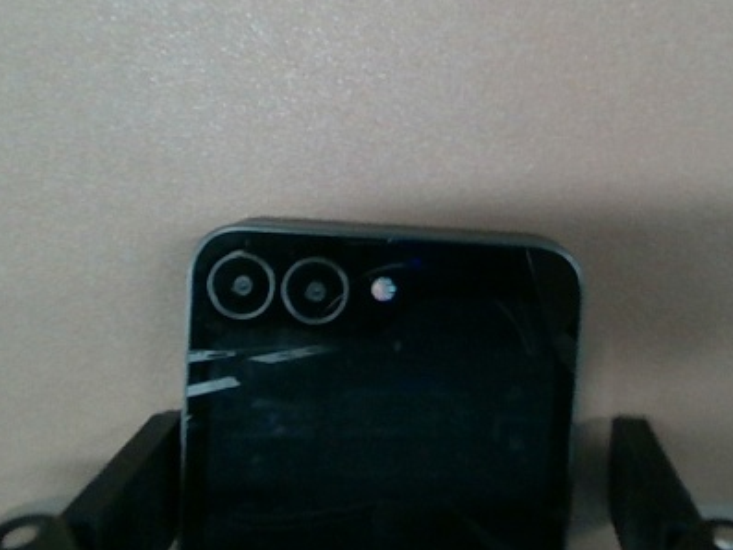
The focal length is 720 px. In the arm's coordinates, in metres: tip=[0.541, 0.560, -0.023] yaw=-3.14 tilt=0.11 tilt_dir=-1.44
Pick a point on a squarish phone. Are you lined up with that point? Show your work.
Squarish phone: pixel (379, 421)
Going straight down, the gripper lands at: (408, 436)
Error right in the image ≈ -0.003 m
Error up in the image ≈ 0.016 m
Image right, in the arm's axes = (cos(yaw), sin(yaw)) = (cos(-3.14), sin(-3.14)) = (-1.000, -0.002)
Image up, in the arm's axes = (-sin(yaw), cos(yaw)) = (0.002, -1.000)
Move = error right × image right + error up × image up = -0.003 × (-1.000, -0.002) + 0.016 × (0.002, -1.000) = (0.003, -0.016) m
Goal = tip + move = (0.541, 0.560) + (0.003, -0.016) = (0.544, 0.544) m
Length of the move = √(0.003² + (-0.016)²) = 0.016 m
Lined up (within 0.02 m)? 0.016 < 0.02, so yes
